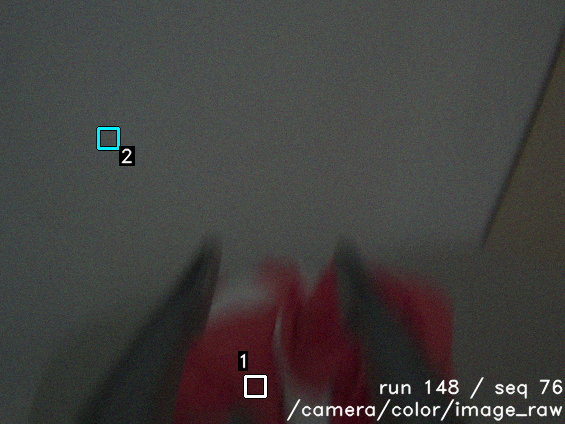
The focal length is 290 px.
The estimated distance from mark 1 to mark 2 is 0.363 m.
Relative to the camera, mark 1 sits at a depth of 0.174 m.
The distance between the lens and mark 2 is 0.380 m.
